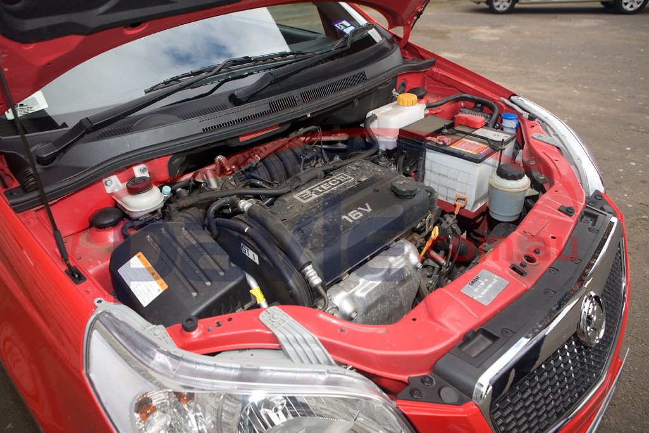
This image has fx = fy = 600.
please estimate depth for the black plastic engine box at column 176, row 274
=> about 1.2 m
Does the engine cover sit beyond the 2.4 m mark from the camera?
=> no
Determine the distance from the black plastic engine box at column 176, row 274 to the engine cover at column 349, row 216.
=> about 0.4 m
Could you estimate how far point column 549, row 238 is from the camera?
=> about 1.3 m
Estimate the distance between the camera and the clear headlight lens at column 566, row 145.
=> about 1.7 m
